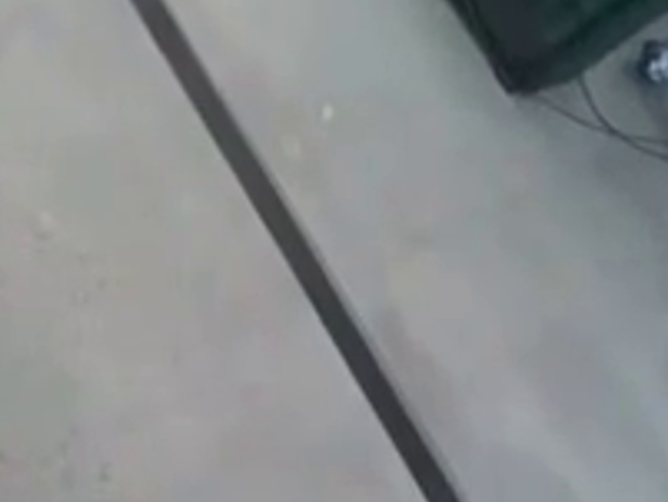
Under 4 m from the camera, the spot at <463, 413>? Format: JSON -> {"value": true}
is the spot at <559, 277> further away than 1 m from cam
Format: JSON -> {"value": true}
What's the length of the vector from the spot at <124, 364> to the spot at <463, 413> (metres)? Format: JSON -> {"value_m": 0.73}
